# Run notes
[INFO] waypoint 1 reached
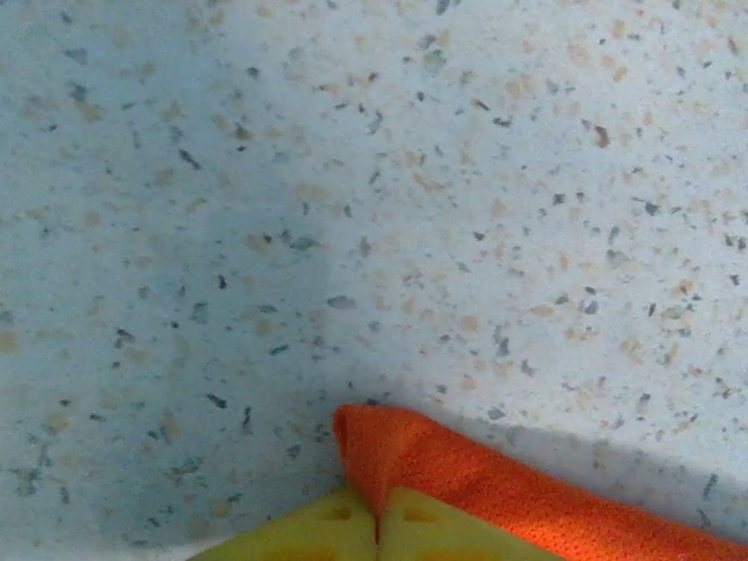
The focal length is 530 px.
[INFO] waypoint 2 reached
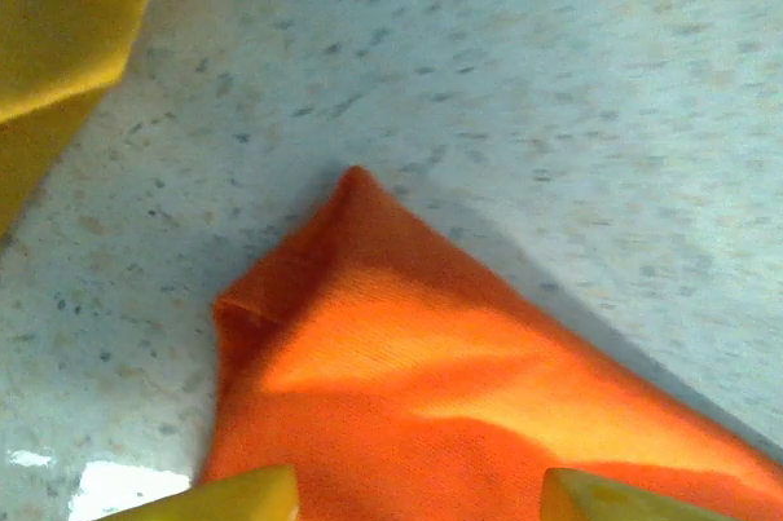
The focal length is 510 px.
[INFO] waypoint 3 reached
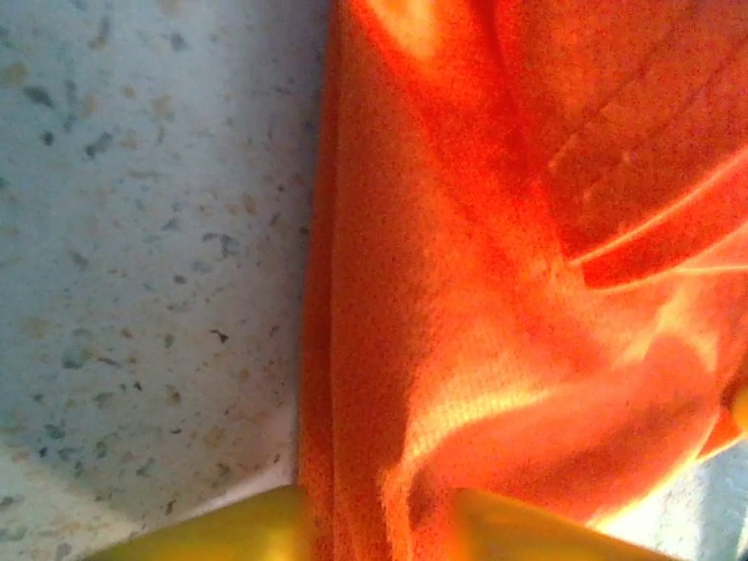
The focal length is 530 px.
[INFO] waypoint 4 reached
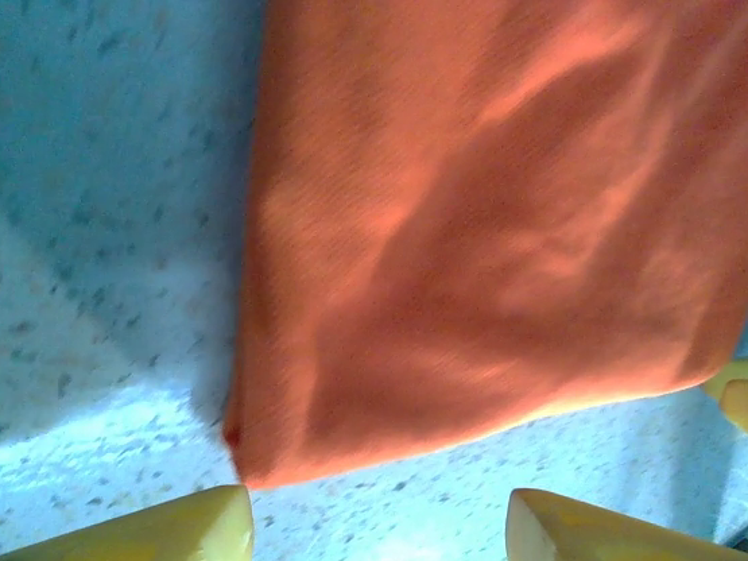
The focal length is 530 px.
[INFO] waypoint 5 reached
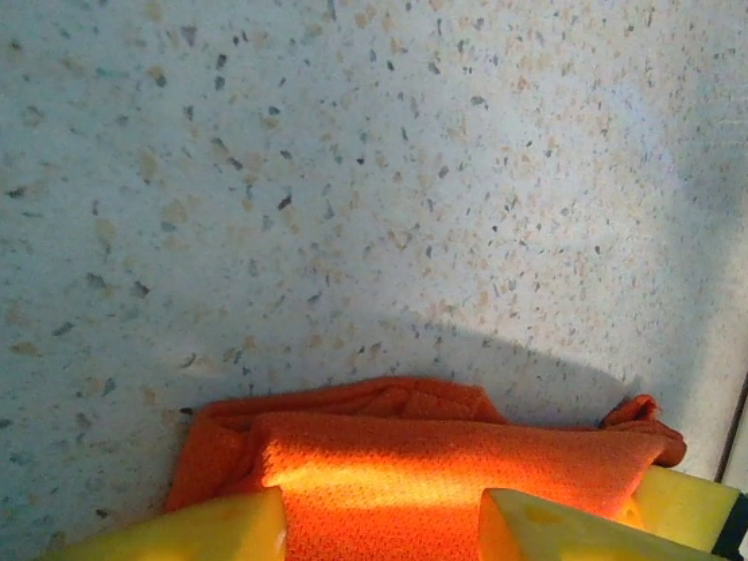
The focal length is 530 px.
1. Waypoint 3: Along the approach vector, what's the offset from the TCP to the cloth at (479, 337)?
1.8 centimeters or so.
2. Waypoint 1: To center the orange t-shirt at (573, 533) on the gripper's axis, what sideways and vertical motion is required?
You'd go 3.8 centimeters right and 0.9 centimeters down.
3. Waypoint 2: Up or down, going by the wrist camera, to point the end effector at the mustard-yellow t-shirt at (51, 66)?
The gripper should go up.
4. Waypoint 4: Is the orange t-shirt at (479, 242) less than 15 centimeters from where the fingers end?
yes
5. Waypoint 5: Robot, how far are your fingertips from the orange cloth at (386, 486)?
Roughly 0.8 centimeters.
